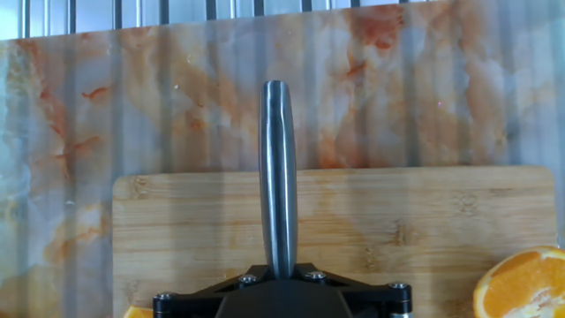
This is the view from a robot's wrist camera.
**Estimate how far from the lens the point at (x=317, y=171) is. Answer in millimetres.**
310 mm

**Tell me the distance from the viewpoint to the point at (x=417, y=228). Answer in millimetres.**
302 mm

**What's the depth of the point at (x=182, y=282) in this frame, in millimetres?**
306 mm

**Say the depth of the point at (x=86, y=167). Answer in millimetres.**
331 mm

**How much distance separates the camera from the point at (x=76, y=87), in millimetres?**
336 mm

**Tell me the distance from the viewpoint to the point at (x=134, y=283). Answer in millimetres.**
306 mm

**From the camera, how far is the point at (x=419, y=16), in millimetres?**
328 mm

